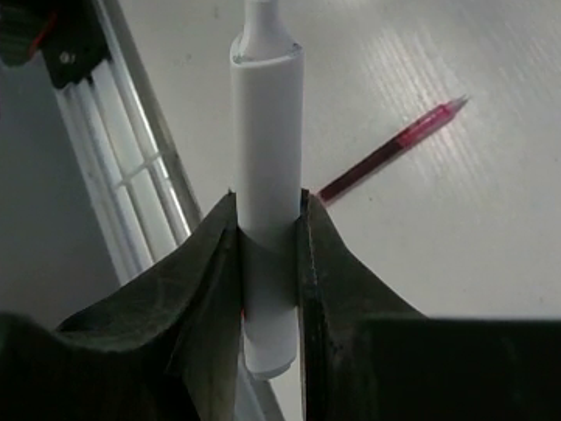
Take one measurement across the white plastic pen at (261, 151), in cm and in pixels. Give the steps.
Real span: about 1.2 cm
Edge pixels: (236, 151), (300, 151)
Apparent span = 300 - 236 = 64 px
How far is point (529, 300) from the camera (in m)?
0.33
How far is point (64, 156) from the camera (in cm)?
54.5
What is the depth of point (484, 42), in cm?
34.8
